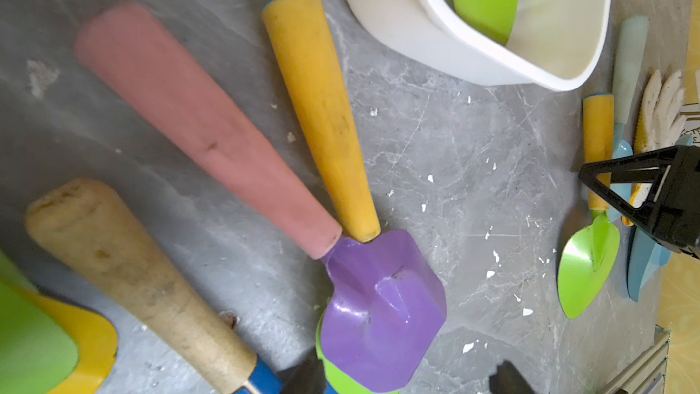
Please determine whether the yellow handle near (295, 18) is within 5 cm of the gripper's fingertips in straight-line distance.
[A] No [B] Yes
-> A
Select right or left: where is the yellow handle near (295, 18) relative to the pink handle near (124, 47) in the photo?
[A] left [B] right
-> B
